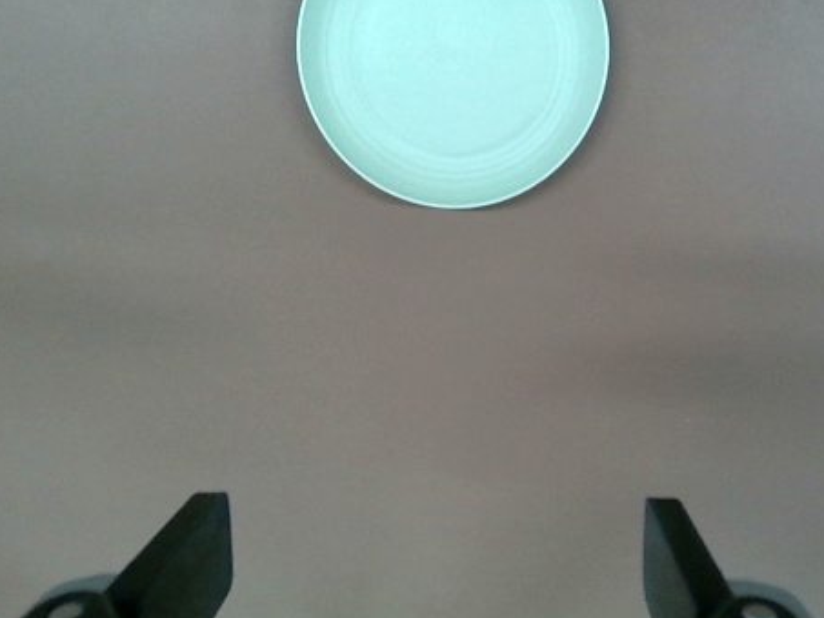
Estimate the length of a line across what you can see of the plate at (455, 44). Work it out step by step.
Physical size ~ 22.9 cm
Edge pixels: (297, 47), (608, 47)
Apparent size = 608 - 297 = 311 px
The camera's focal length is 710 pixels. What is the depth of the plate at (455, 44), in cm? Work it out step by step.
Distance = focal length * physical size / apparent size = 710 * 22.9 / 311 = 52.3 cm
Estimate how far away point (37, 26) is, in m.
0.526
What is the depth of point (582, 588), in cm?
64.6
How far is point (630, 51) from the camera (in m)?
0.532
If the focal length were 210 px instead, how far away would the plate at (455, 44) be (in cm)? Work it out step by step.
Distance = focal length * physical size / apparent size = 210 * 22.9 / 311 = 15.5 cm
